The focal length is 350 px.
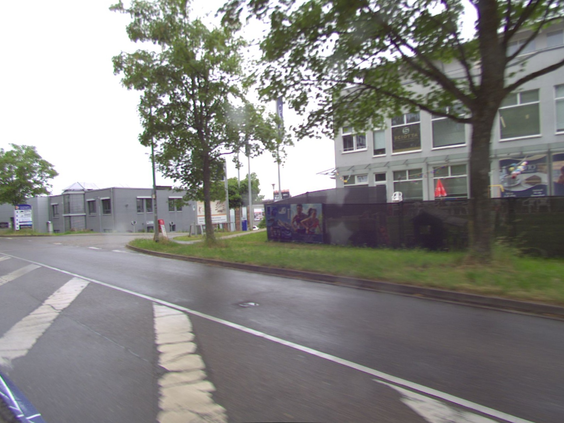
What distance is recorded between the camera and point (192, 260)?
11.5m

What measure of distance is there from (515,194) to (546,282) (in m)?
16.4

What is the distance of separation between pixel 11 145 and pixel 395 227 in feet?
121

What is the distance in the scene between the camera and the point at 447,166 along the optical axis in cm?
2158

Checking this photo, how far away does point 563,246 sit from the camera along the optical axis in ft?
32.7

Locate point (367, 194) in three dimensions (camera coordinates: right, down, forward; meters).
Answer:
(5.63, -1.13, 23.17)

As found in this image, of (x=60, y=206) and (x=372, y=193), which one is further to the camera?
(x=60, y=206)

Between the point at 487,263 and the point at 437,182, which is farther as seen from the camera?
the point at 437,182

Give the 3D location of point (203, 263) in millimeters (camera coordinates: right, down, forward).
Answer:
(-2397, 1540, 10816)

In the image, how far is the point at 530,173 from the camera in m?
19.0

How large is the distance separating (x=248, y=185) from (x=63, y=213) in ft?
111

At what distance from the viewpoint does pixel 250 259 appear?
9853 mm

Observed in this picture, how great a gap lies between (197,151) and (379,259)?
33.0ft

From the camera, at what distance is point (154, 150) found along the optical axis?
43.9 ft

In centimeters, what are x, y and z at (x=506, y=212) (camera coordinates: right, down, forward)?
(698, 2, 1090)

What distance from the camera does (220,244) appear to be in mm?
13674

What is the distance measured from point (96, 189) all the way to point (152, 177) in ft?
121

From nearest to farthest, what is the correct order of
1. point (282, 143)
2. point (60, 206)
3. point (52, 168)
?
point (282, 143), point (52, 168), point (60, 206)

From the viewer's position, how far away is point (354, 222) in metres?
14.3

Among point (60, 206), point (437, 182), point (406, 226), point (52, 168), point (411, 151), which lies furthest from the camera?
point (60, 206)

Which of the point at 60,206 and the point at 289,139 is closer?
the point at 289,139

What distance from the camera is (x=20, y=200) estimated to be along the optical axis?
3421 centimetres

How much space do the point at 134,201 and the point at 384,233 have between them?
38.4 metres
